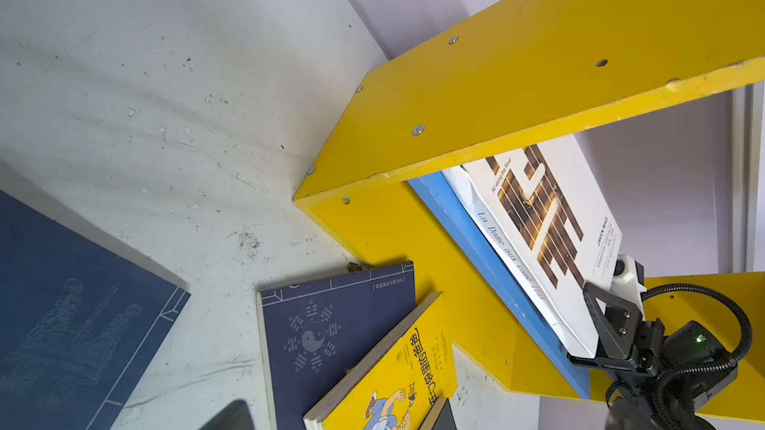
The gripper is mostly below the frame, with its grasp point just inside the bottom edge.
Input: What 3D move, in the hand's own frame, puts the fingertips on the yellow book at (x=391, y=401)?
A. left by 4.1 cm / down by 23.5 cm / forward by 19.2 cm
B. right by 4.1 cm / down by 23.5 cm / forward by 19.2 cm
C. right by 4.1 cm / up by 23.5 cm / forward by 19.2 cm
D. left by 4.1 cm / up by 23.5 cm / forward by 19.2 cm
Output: A
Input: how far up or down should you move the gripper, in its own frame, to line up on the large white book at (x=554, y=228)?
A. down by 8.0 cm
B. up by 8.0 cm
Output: A
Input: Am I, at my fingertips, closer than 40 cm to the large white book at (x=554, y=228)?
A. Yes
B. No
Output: A
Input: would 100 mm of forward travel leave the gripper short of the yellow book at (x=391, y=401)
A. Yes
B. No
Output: A
